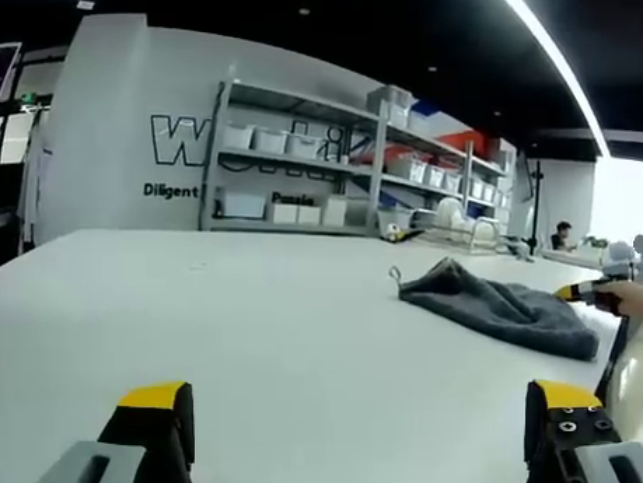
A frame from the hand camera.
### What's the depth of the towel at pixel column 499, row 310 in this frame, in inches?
14.5 in

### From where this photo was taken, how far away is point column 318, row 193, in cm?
322.7 cm

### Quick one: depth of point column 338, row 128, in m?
3.215 m

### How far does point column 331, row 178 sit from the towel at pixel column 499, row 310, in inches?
118.7 in

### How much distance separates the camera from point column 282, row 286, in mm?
486 mm

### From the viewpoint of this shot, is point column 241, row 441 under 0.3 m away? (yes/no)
yes

